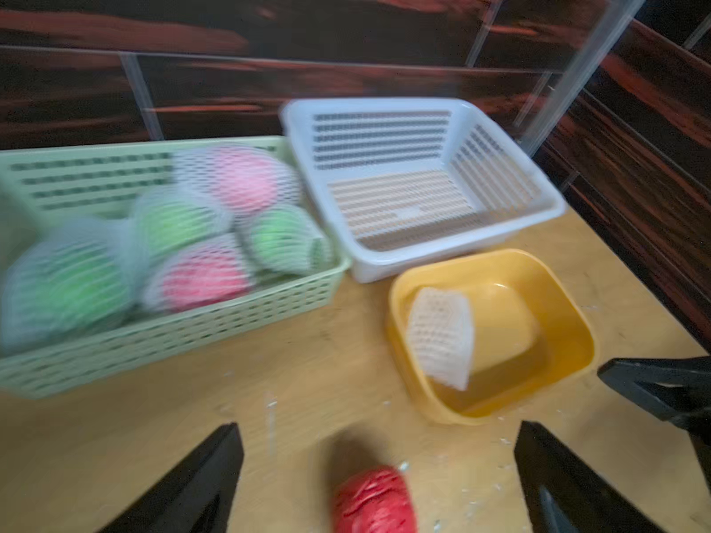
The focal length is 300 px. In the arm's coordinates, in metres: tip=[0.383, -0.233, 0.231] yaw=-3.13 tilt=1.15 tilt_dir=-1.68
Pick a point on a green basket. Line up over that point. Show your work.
Green basket: at (20, 191)
Spot straight below the gripper: (311, 489)
Gap right in the image ~ -0.304 m
Gap up in the image ~ 0.212 m
Image right, in the arm's axes = (cos(yaw), sin(yaw)) = (cos(-3.13), sin(-3.13)) = (-1.000, -0.012)
Image up, in the arm's axes = (-sin(yaw), cos(yaw)) = (0.012, -1.000)
Move = gap right * image right + gap up * image up = -0.304 * (-1.000, -0.012) + 0.212 * (0.012, -1.000) = (0.307, -0.208) m
Goal = tip + move = (0.383, -0.233) + (0.307, -0.208) = (0.690, -0.441) m
Length of the move = sqrt(0.307**2 + (-0.208)**2) = 0.371 m
Lined up before the move (within 0.02 m)? 0.371 >= 0.02, so no
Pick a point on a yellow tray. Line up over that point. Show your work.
Yellow tray: at (533, 332)
Spot straight below the gripper: (311, 489)
Gap right in the image ~ 0.279 m
Gap up in the image ~ 0.169 m
Image right, in the arm's axes = (cos(yaw), sin(yaw)) = (cos(-3.13), sin(-3.13)) = (-1.000, -0.012)
Image up, in the arm's axes = (-sin(yaw), cos(yaw)) = (0.012, -1.000)
Move = gap right * image right + gap up * image up = 0.279 * (-1.000, -0.012) + 0.169 * (0.012, -1.000) = (-0.277, -0.172) m
Goal = tip + move = (0.383, -0.233) + (-0.277, -0.172) = (0.106, -0.405) m
Length of the move = sqrt((-0.277)**2 + (-0.172)**2) = 0.326 m
Lined up before the move (within 0.02 m)? 0.326 >= 0.02, so no
